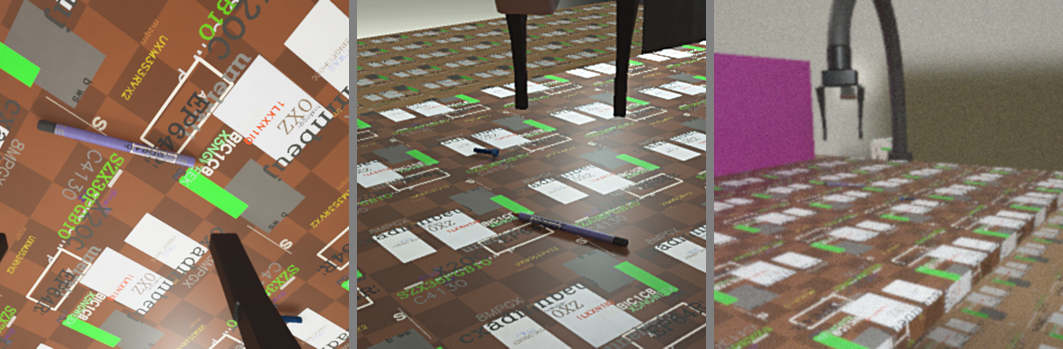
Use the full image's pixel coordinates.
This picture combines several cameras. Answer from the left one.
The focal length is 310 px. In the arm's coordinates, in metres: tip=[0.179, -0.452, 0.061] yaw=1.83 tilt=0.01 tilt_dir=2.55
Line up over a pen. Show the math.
Pen: at (118, 144)
Spot straight below the gripper: (119, 146)
Offset right in the image ≈ -0.001 m
Offset up in the image ≈ 0.001 m
Image right, in the arm's axes = (cos(yaw), sin(yaw)) = (cos(1.83), sin(1.83)) = (-0.256, 0.967)
Image up, in the arm's axes = (-sin(yaw), cos(yaw)) = (-0.967, -0.256)
Move = offset right × image right + offset up × image up = -0.001 × (-0.256, 0.967) + 0.001 × (-0.967, -0.256) = (-0.001, -0.001) m
Goal = tip + move = (0.179, -0.452) + (-0.001, -0.001) = (0.178, -0.453) m
Length of the move = √((-0.001)² + (-0.001)²) = 0.001 m
Lined up to begin with (within 0.02 m)? 0.001 < 0.02, so yes
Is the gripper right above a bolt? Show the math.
Bolt: at (292, 319)
Spot straight below the gripper: (119, 146)
Offset right in the image ≈ 0.149 m
Offset up in the image ≈ -0.160 m
Image right, in the arm's axes = (cos(yaw), sin(yaw)) = (cos(1.83), sin(1.83)) = (-0.256, 0.967)
Image up, in the arm's axes = (-sin(yaw), cos(yaw)) = (-0.967, -0.256)
Move = offset right × image right + offset up × image up = 0.149 × (-0.256, 0.967) + (-0.160) × (-0.967, -0.256) = (0.117, 0.185) m
Goal = tip + move = (0.179, -0.452) + (0.117, 0.185) = (0.296, -0.267) m
Length of the move = √(0.117² + 0.185²) = 0.219 m
Lined up (within 0.02 m)? 0.219 ≥ 0.02, so no
